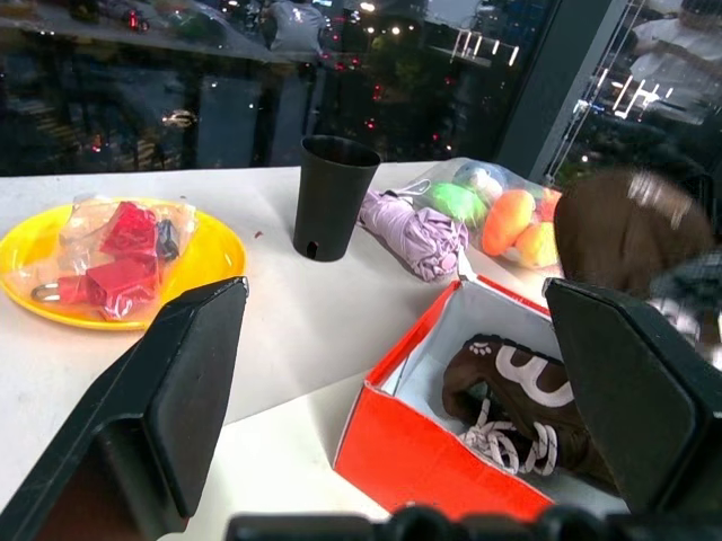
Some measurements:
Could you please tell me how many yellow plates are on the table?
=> There is one yellow plate.
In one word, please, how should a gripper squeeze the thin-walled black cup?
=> Gently.
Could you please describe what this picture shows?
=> A gripper reaches over a white surface by a dark window, with various household items laid out and a shoe being held or moved near an open box.
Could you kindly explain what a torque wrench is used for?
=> A torque wrench is used to tighten a fastener to a specific torque.
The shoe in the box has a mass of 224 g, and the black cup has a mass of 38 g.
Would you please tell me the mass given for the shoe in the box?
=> It is 224 g.
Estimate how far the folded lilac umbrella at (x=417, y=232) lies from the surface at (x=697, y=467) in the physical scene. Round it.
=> About 40 centimetres
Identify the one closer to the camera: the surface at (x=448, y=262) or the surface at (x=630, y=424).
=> The surface at (x=630, y=424)
